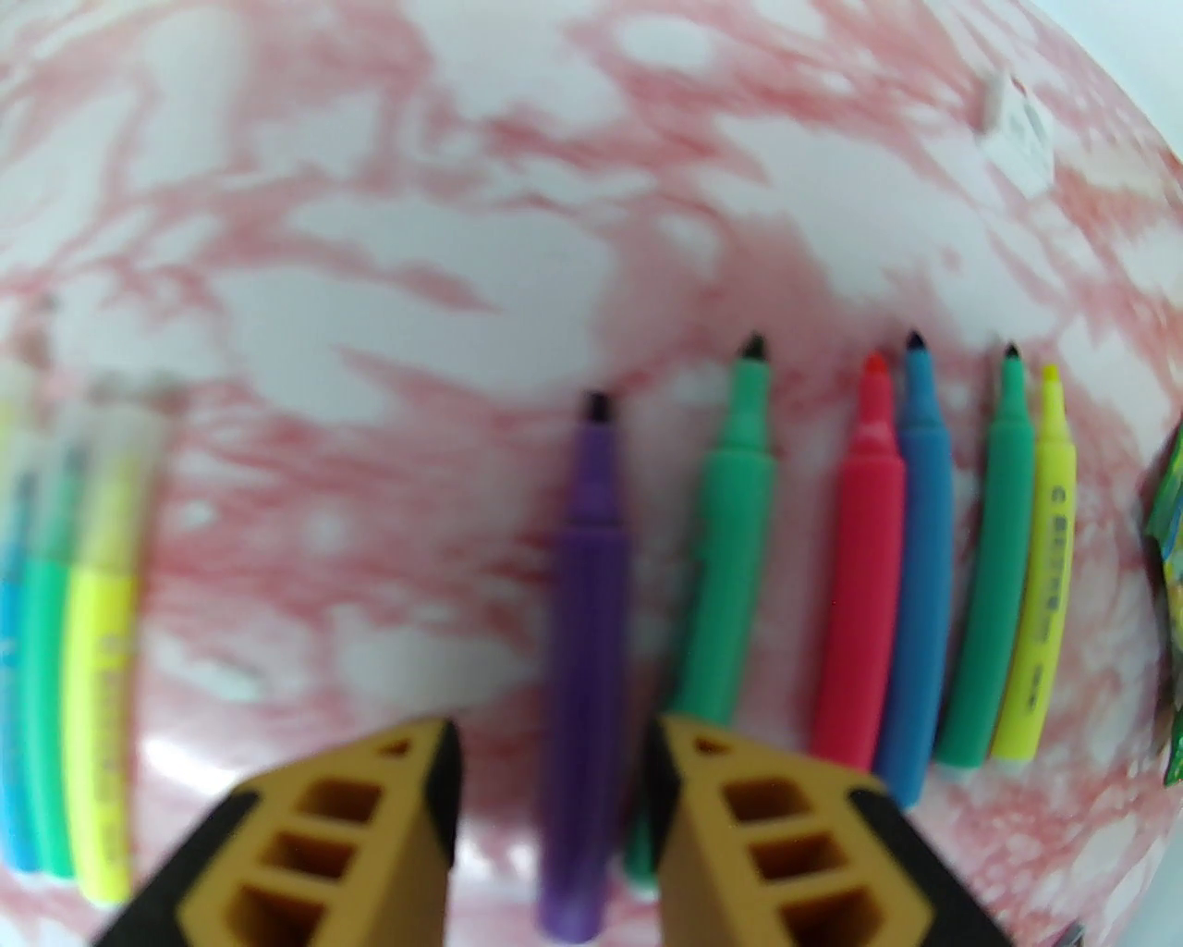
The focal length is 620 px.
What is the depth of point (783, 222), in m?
0.138
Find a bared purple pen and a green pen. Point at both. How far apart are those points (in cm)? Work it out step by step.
Bared purple pen: at (589, 620), depth ≈ 10.9 cm
Green pen: at (741, 468), depth ≈ 11.7 cm
Offset across the image ≈ 4.1 cm
Depth offset = 11.7 - 10.9 = 0.8 cm
Straight-line distance = √(offset across the image² + depth offset²) = √(4.1² + 0.8²) = 4.2 cm
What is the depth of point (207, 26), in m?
0.128
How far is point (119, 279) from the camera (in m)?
0.117
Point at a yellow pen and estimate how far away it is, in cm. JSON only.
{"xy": [1054, 510], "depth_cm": 12.4}
